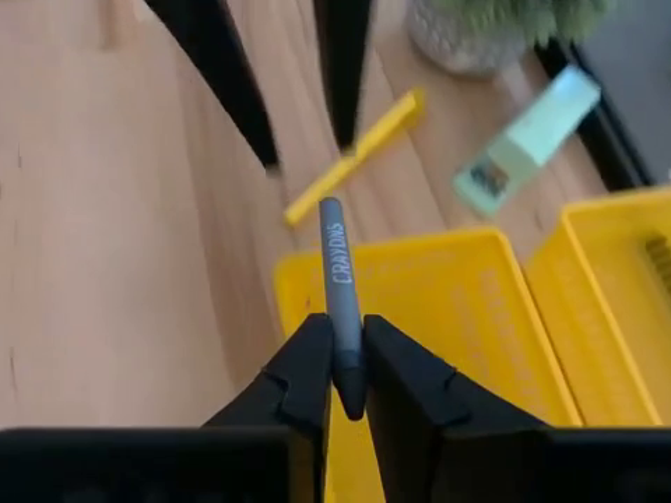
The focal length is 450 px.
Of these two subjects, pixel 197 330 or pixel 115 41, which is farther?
pixel 115 41

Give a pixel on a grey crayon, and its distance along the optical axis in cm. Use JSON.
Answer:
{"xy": [336, 259], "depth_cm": 11.5}

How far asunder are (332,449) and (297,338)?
0.149 metres

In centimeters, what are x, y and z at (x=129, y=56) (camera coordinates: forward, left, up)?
(28.0, 13.0, 12.3)

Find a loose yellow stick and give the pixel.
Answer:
[355, 154]

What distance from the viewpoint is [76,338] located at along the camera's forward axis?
0.211 meters

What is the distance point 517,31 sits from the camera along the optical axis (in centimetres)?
27.3

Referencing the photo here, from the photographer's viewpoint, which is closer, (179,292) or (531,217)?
(179,292)

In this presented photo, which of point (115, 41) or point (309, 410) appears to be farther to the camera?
point (115, 41)

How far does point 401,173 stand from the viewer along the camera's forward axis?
29.1 cm

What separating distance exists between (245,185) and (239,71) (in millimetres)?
156

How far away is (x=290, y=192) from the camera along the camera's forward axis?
26.8 cm

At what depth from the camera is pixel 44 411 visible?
0.197m

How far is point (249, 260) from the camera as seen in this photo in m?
0.247

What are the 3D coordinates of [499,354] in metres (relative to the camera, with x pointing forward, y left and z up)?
(0.227, -0.080, -0.050)

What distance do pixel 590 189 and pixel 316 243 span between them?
0.198 meters

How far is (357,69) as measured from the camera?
0.116 m

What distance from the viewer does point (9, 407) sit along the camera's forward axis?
0.194m

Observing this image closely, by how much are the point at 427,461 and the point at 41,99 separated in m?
0.289
